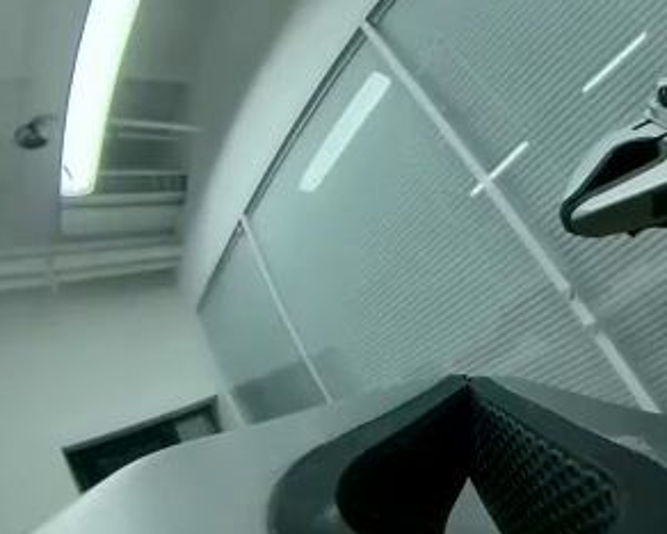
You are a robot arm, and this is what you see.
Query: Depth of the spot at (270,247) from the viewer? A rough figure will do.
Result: Looking through the camera, the spot at (270,247) is about 74 in away.
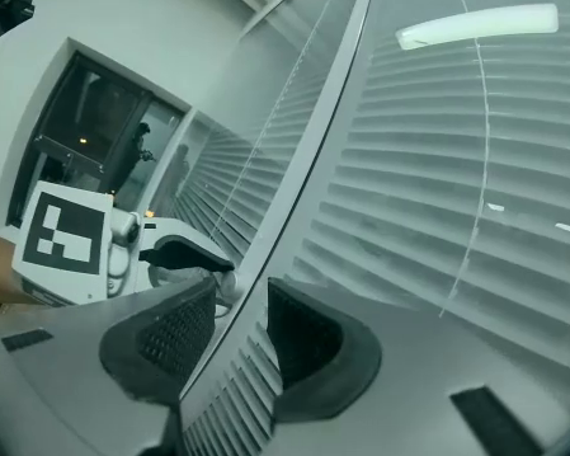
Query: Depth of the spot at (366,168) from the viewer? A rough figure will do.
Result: Looking through the camera, the spot at (366,168) is about 8 in away.
